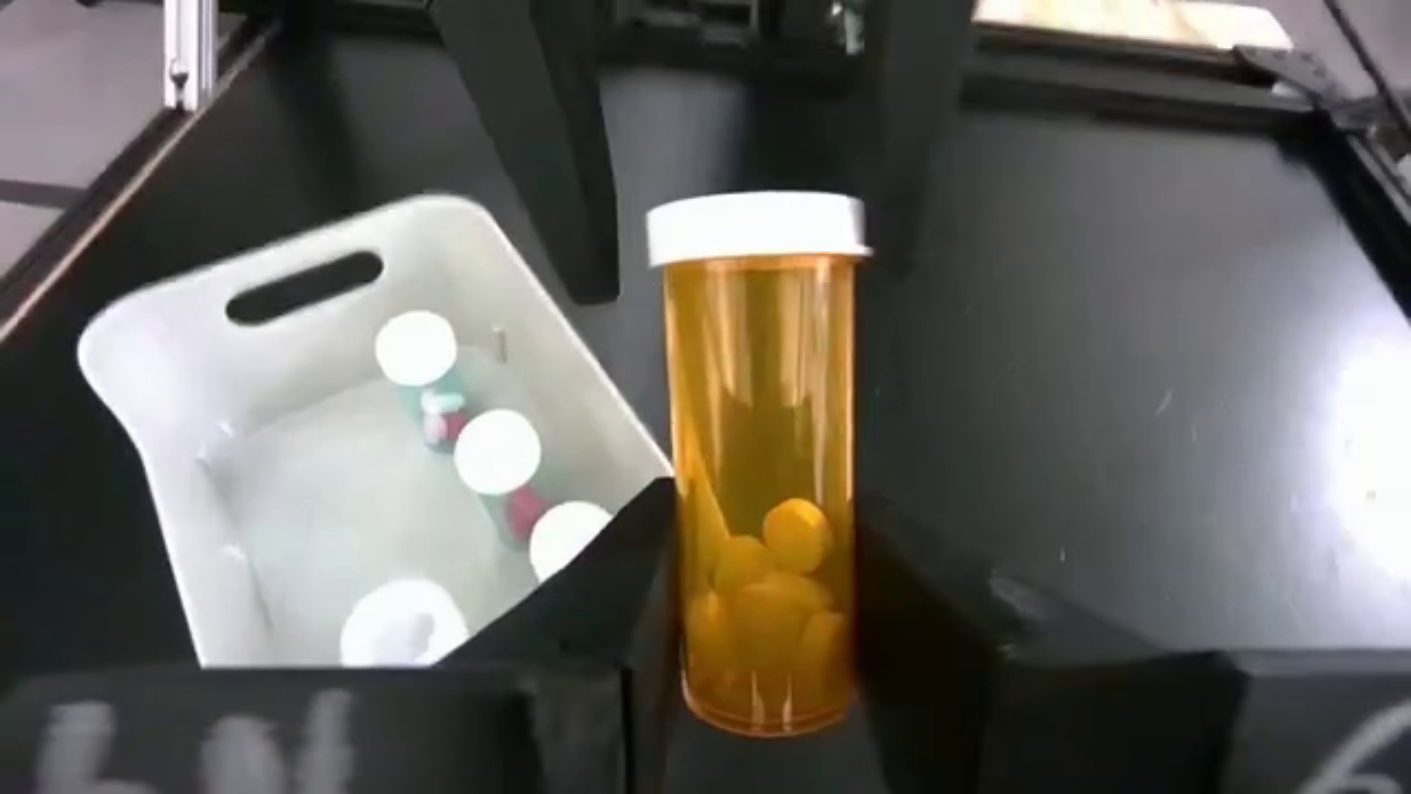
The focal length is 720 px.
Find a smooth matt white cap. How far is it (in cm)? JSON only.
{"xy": [497, 442], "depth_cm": 23.5}
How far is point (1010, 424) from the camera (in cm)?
32.5
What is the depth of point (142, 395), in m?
0.233
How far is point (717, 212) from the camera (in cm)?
8.2
